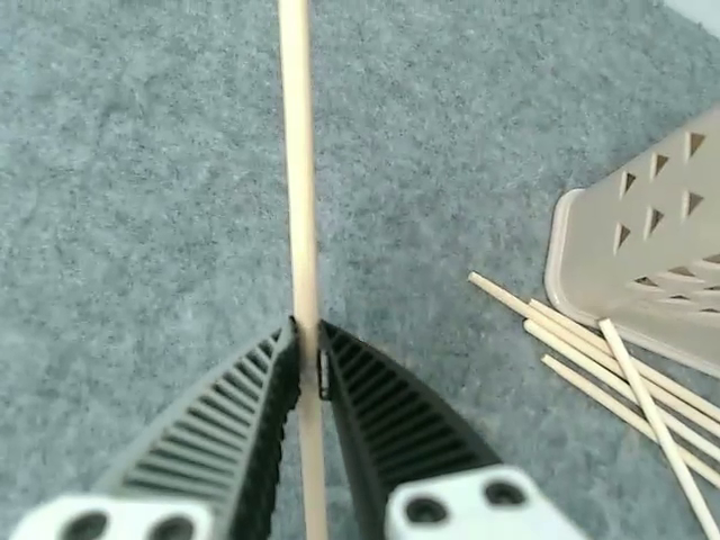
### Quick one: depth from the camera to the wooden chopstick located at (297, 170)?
0.119 metres

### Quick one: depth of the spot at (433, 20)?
0.268 metres

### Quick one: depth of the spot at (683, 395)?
0.228 metres

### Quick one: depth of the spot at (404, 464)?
0.086 metres

